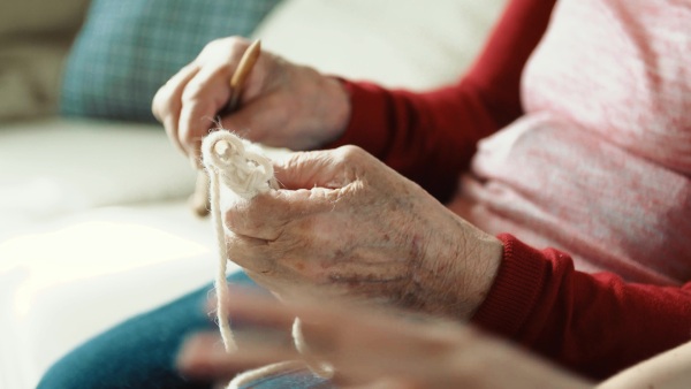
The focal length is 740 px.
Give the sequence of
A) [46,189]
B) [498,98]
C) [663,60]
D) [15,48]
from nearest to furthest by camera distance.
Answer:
1. [663,60]
2. [498,98]
3. [46,189]
4. [15,48]

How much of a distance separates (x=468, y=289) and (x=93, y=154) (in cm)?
89

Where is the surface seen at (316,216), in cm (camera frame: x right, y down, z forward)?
(-2, 1, 47)

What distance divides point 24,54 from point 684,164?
138 centimetres

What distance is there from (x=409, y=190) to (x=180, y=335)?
308 mm

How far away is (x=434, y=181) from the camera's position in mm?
897

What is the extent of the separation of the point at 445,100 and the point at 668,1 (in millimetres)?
286

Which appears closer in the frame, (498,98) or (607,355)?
(607,355)

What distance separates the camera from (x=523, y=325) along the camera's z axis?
547 millimetres

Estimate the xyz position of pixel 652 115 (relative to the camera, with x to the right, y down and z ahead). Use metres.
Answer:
(0.28, -0.07, 0.68)

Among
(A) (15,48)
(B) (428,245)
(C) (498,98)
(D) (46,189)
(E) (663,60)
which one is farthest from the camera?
(A) (15,48)

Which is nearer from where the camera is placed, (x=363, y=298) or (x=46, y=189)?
(x=363, y=298)

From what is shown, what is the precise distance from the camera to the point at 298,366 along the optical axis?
1.98 feet

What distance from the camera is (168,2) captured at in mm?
1361

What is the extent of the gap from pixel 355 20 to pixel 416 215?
0.76 meters

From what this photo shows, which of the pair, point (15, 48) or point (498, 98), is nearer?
point (498, 98)

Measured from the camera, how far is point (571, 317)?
557 mm

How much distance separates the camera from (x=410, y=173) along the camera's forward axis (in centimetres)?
88

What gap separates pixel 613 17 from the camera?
74cm

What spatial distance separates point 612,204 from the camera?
691 mm

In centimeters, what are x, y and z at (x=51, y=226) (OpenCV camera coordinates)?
(-41, 4, 102)

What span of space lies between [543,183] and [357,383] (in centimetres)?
32

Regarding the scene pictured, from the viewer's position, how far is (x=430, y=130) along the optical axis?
873 millimetres
